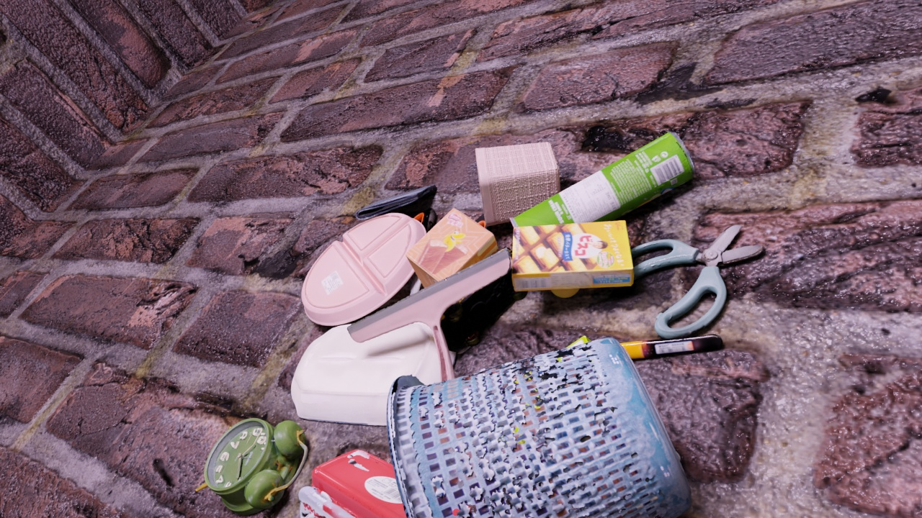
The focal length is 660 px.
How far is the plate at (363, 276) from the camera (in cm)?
103.3
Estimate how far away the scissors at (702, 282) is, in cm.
74.1
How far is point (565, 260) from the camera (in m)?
0.777
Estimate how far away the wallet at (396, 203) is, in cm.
112.3
